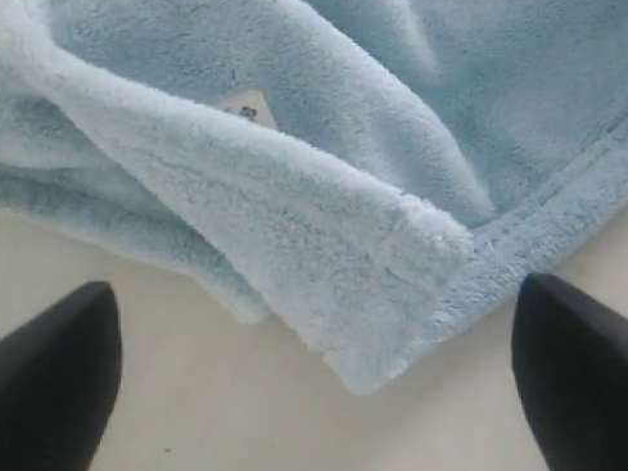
is the spot at pixel [561, 401] more distant from the lens than the spot at pixel [190, 245]
Reply YES or NO.
Answer:
NO.
Which is the closer of the two, the spot at pixel [371, 218] or the spot at pixel [528, 202]?
Answer:
The spot at pixel [371, 218].
Give me the depth of the spot at pixel [438, 420]. Answer in millimetres.
Answer:
231 millimeters.
Estimate the distance from the camera to the spot at pixel [215, 316]. Answer in millimetres.
Answer:
259 millimeters.
How far away from the viewer does the spot at pixel [502, 99] sit? Answer in millimetres.
Answer:
245 millimeters.
Distance of the spot at pixel [438, 420] relative to the spot at pixel [502, 99]? Answer in millimetres.
Answer:
123 millimeters.
